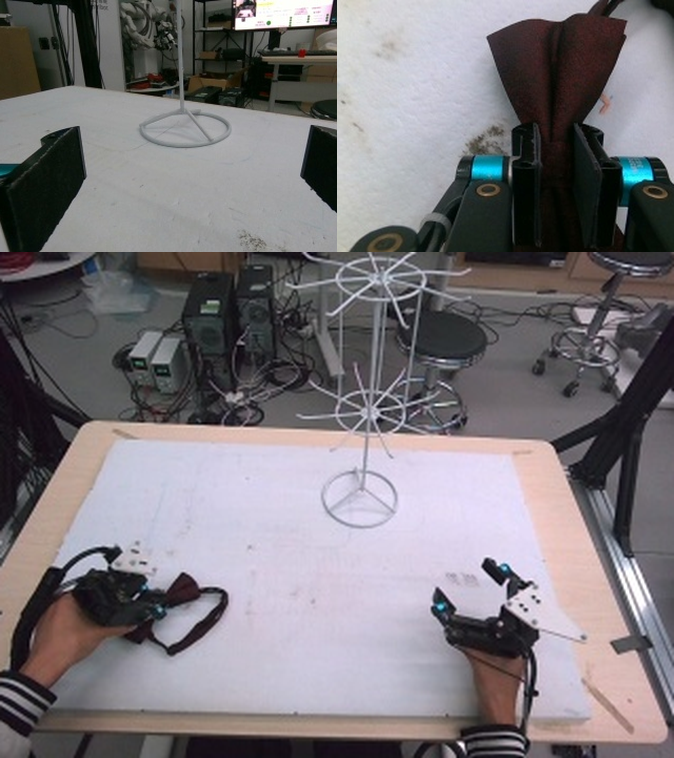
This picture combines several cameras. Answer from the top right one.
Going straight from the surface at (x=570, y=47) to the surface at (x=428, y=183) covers 0.083 m.
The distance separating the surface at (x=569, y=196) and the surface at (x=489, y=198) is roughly 0.038 m.
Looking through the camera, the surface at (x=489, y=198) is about 0.068 m away.
